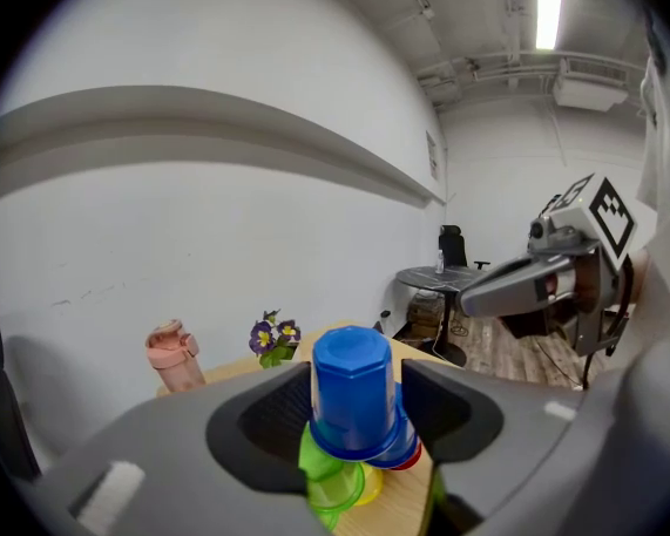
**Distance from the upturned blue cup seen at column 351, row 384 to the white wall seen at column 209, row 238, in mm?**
625 mm

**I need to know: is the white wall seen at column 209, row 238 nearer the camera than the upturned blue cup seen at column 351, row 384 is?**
No

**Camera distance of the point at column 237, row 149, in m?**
0.538 m

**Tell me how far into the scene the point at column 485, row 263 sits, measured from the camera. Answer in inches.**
71.6 in

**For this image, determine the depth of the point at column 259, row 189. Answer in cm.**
61.9 cm

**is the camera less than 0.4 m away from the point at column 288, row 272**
No

